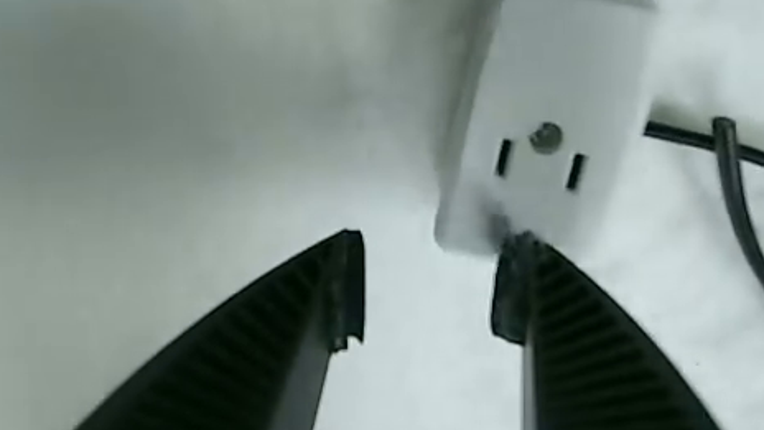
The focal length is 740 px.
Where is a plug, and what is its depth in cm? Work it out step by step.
Position in the image: (552, 107)
Opposite edges: (465, 79), (643, 126)
Apparent size = √((643 − 465)² + (126 − 79)²) = 184 px
Physical size ≈ 3.0 cm
Depth = focal length × physical size ÷ apparent size = 740 × 3.0 ÷ 184 = 12.1 cm
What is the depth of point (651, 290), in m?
0.156
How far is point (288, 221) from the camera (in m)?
0.147
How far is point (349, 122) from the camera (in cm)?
14.1
